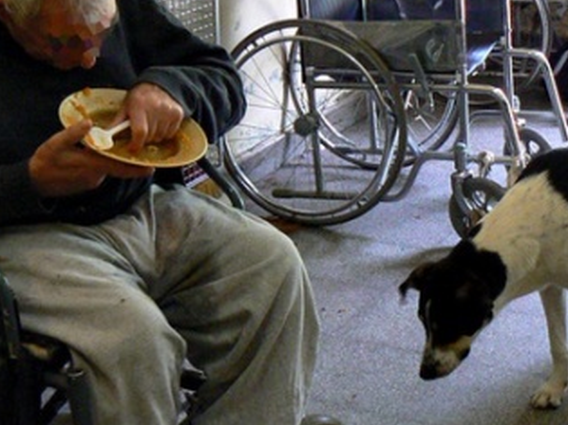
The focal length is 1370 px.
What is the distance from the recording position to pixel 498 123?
180 inches

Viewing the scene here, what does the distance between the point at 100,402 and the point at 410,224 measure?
185cm

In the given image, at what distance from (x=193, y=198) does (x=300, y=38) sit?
1273mm

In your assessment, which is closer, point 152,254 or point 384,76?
point 152,254

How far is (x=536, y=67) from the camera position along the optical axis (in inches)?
182

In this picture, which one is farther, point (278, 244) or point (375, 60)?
point (375, 60)

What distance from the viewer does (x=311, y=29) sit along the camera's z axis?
11.5 feet

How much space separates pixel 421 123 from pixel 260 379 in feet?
8.27

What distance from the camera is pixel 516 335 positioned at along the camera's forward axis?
10.1 feet

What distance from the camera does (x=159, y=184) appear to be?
7.72ft

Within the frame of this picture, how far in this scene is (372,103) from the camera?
13.3 feet

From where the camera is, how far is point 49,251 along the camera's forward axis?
82.0 inches

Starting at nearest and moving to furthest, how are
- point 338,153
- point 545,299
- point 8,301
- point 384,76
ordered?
point 8,301 < point 545,299 < point 384,76 < point 338,153

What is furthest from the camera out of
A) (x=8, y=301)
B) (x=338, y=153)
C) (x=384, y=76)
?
(x=338, y=153)

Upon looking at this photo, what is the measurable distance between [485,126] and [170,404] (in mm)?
2709

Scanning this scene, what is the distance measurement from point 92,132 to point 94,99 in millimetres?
156

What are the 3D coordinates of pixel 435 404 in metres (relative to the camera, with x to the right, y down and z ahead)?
(0.31, 0.39, 2.78)

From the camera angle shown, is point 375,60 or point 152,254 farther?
point 375,60

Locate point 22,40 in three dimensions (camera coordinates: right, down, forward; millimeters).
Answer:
(-401, -265, 2130)

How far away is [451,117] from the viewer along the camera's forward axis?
397cm

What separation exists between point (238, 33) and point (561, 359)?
158 centimetres

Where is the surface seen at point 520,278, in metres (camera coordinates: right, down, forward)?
(0.44, 0.12, 2.52)

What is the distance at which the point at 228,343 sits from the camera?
85.8 inches
